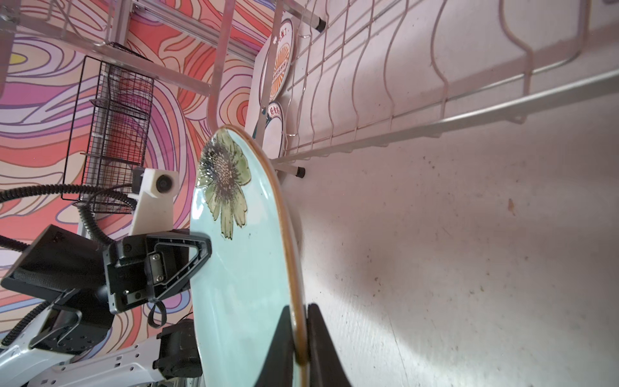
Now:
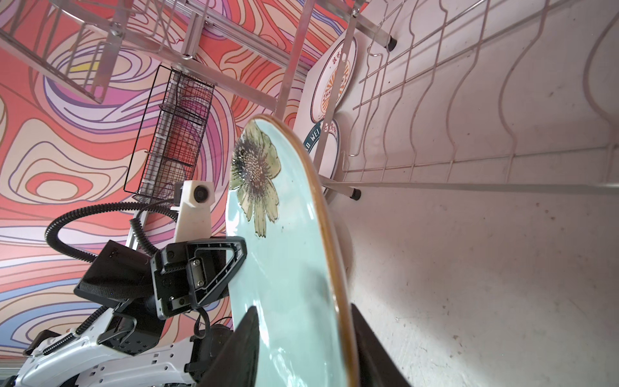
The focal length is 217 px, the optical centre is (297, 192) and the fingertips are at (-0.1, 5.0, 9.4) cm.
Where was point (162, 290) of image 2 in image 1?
[116, 283]
